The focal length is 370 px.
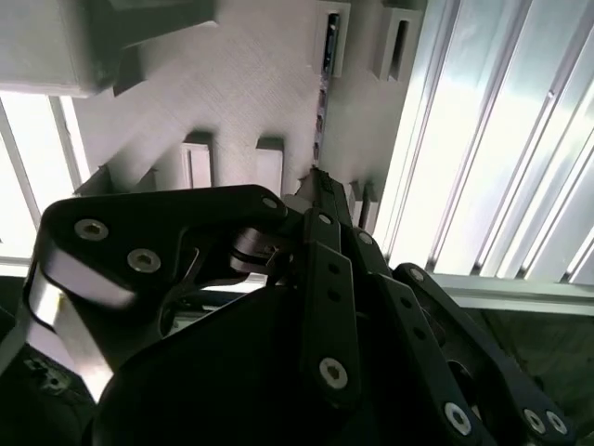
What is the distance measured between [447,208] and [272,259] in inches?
7.85

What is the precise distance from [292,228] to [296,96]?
130mm

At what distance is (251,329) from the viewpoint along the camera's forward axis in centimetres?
7.6

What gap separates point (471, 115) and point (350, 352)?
8.43 inches

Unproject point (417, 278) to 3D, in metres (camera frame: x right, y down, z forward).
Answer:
(0.040, 0.019, 0.122)

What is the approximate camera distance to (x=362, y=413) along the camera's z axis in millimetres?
67

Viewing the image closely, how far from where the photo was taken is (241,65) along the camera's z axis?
21.6 centimetres

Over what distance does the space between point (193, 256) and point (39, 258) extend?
0.036m

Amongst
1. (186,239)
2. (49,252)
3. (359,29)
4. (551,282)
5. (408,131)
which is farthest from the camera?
(551,282)

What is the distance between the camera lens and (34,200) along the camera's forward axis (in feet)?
0.910

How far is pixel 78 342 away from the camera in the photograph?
0.241ft

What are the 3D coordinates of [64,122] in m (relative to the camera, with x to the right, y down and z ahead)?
(-0.154, -0.065, 0.243)

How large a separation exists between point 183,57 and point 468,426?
0.221m

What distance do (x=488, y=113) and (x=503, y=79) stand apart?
21 millimetres

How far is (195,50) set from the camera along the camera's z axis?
212 millimetres

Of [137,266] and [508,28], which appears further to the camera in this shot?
[508,28]

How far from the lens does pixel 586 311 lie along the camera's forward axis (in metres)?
0.327

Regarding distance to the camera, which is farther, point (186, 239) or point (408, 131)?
point (408, 131)

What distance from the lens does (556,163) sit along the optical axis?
25.2 cm

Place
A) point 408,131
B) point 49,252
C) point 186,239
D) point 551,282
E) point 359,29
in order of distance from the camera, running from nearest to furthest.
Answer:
point 49,252 < point 186,239 < point 359,29 < point 408,131 < point 551,282

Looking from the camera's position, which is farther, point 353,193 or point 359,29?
point 353,193

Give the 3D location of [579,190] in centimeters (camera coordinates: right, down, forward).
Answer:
(20.6, -2.1, 26.3)

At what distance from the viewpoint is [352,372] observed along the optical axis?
6.9 cm
